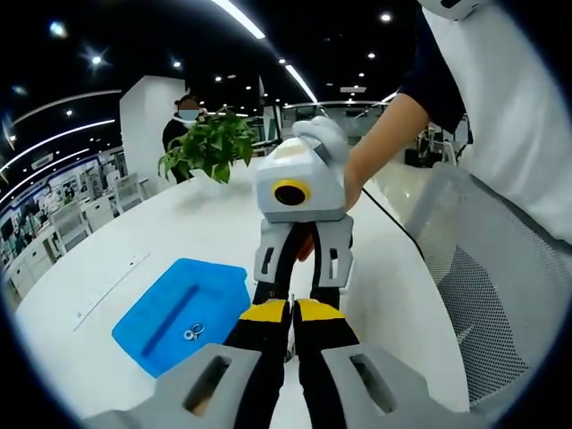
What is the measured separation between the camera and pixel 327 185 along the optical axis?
0.444 feet

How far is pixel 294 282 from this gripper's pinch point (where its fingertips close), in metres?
0.15

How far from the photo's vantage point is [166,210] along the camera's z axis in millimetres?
636

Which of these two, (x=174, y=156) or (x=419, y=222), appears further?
(x=174, y=156)

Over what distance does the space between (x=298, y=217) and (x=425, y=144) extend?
5.63m

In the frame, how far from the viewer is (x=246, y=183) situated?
841 millimetres

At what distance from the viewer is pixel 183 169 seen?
0.59 meters

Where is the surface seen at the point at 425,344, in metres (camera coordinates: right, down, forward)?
(0.148, 0.141, 0.128)

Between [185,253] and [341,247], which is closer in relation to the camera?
[341,247]

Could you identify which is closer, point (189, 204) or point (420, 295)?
point (420, 295)

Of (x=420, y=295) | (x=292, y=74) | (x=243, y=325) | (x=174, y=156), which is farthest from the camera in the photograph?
(x=292, y=74)

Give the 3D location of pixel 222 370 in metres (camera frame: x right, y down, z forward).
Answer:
(-0.024, 0.055, 0.047)

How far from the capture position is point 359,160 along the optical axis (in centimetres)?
21.3

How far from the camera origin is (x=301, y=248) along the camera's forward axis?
19.3cm

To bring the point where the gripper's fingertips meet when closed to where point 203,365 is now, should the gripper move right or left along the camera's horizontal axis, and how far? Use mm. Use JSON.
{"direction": "left", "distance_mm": 32}

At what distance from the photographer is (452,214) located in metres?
0.26

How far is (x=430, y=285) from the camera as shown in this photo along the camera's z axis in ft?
0.66

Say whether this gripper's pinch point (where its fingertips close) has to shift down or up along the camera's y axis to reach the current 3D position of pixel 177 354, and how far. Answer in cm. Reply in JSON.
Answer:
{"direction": "down", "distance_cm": 10.3}

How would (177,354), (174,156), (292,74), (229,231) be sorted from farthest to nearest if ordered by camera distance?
(292,74)
(174,156)
(229,231)
(177,354)

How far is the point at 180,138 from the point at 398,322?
851mm

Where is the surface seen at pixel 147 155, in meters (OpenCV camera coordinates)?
(-2.305, -0.957, 2.287)

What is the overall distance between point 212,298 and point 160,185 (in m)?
3.06

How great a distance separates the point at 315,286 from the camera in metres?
0.14

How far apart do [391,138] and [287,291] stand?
0.735ft

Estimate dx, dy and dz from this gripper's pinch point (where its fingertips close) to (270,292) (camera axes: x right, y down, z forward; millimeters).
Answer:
(-20, 8, 36)

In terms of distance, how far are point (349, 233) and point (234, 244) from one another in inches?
10.83

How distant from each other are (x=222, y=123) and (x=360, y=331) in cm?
73.1
